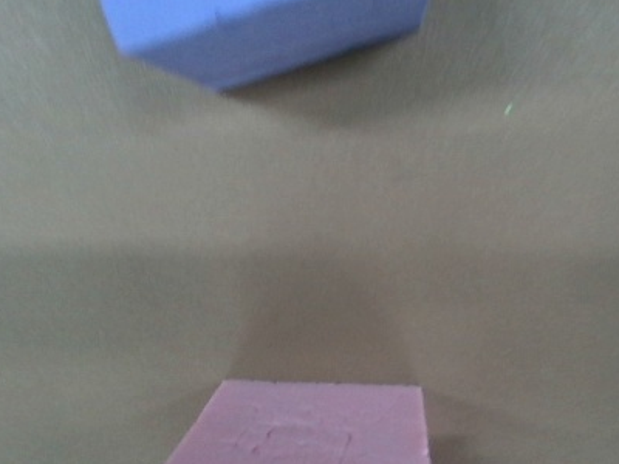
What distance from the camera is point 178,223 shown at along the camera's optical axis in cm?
17.5

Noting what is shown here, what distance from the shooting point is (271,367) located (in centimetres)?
17.7

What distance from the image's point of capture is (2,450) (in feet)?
0.628

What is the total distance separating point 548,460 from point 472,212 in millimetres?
80

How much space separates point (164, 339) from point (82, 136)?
0.061m

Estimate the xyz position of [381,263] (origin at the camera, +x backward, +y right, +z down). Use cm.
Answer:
(-16.9, 2.1, 0.9)

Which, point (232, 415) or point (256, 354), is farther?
point (256, 354)

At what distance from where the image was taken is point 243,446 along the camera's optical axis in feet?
0.457

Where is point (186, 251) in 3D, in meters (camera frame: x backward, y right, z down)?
(-0.176, -0.034, 0.006)

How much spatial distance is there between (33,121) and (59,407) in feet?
0.275

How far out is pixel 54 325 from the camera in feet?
0.603

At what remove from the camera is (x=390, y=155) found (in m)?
0.165

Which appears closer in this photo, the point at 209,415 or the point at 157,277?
the point at 209,415

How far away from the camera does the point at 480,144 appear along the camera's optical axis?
161mm

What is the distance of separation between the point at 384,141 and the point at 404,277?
0.126ft

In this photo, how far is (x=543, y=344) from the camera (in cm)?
16.6

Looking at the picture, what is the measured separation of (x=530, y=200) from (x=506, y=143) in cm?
1.7

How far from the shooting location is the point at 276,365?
0.177 meters

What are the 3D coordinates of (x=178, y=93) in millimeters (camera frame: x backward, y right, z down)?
(-170, -35, -37)

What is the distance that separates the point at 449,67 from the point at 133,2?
84mm
